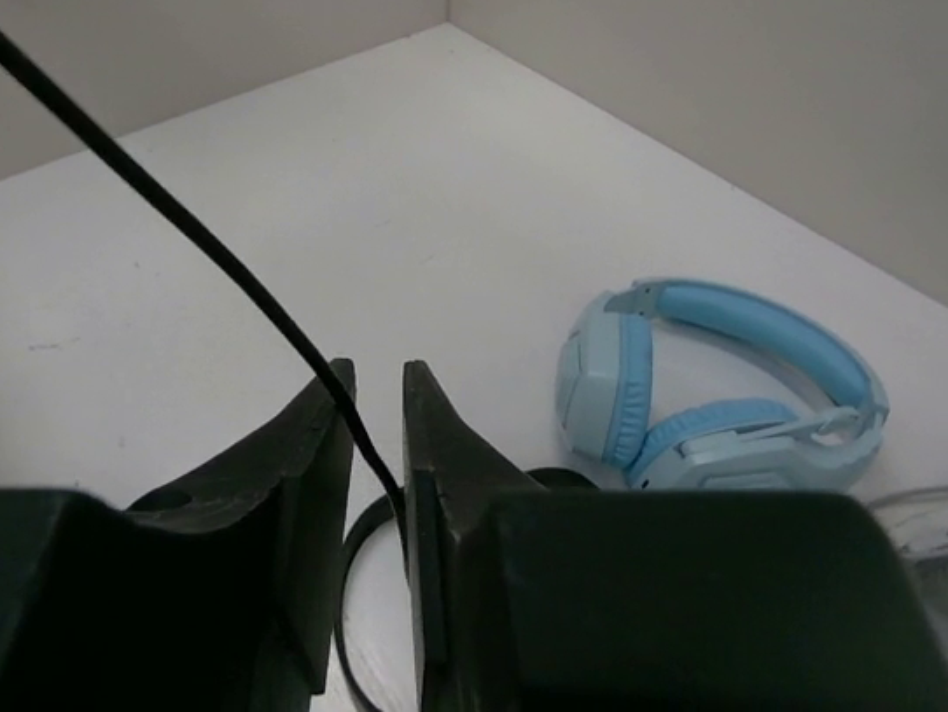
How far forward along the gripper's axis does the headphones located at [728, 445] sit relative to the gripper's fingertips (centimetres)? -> About 9.9 cm.
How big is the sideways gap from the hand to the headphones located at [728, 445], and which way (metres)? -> Right 0.187 m.
